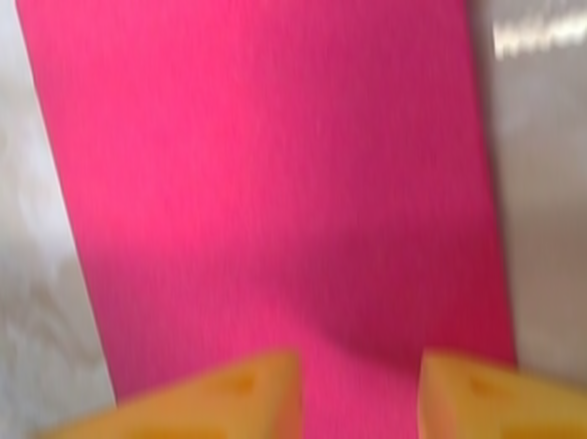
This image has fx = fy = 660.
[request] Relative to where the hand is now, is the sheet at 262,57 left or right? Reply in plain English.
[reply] The answer is left.
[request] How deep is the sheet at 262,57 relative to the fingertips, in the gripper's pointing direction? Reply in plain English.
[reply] Approx. 2.0 centimetres.
